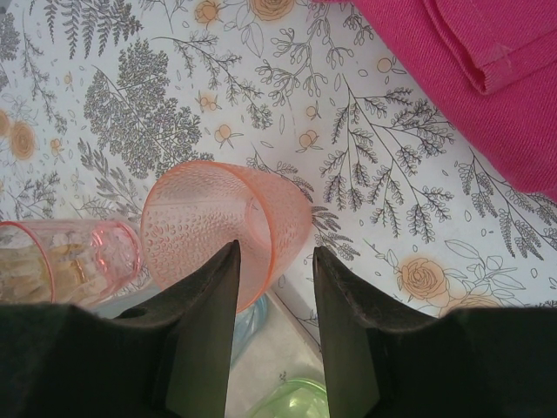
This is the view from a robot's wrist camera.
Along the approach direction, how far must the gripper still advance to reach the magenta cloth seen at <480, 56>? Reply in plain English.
80mm.
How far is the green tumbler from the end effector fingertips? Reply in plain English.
That's about 166mm.
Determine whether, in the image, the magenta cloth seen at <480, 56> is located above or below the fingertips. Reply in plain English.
In the image, the magenta cloth seen at <480, 56> is above the fingertips.
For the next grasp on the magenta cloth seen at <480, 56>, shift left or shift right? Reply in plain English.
Right, no doubt.
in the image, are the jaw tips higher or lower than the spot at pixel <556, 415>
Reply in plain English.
In the image, the jaw tips appear higher than the spot at pixel <556, 415>.
